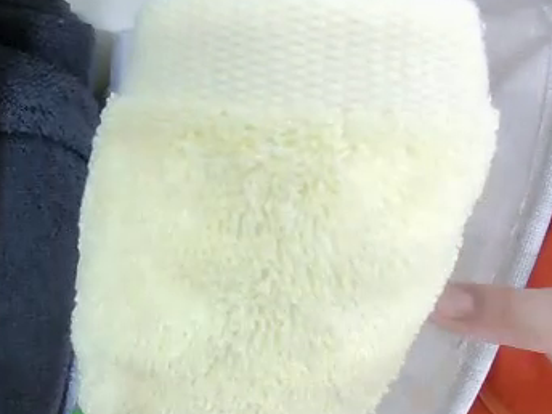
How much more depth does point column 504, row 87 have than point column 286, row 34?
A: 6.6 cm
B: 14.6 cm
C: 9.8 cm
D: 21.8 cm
B
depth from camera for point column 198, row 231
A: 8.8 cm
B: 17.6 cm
A
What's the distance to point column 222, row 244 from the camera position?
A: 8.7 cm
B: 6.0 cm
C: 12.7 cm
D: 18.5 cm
A
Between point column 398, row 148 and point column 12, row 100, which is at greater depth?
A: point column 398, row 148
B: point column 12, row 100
B
